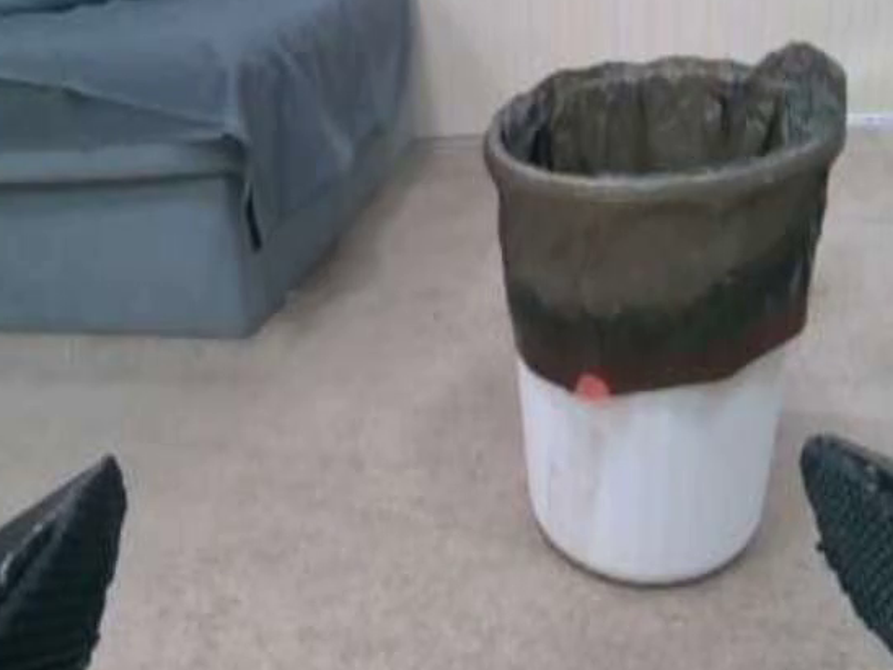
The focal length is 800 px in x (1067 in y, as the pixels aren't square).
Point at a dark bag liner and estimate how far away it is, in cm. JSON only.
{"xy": [664, 188], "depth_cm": 45.7}
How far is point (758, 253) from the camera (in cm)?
46.3
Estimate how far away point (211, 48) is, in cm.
93.0
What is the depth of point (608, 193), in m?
0.482
